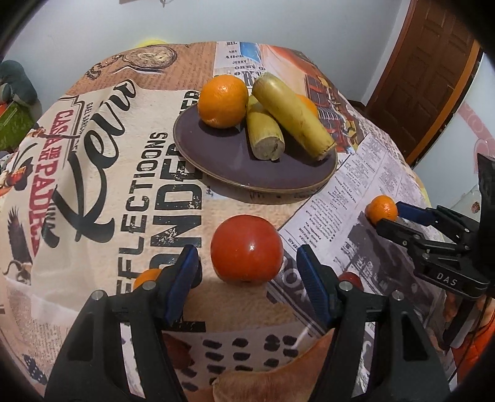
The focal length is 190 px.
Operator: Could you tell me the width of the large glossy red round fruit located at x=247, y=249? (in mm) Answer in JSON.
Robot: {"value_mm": 45}
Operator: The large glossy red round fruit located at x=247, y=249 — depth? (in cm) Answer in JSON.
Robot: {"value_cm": 10.3}
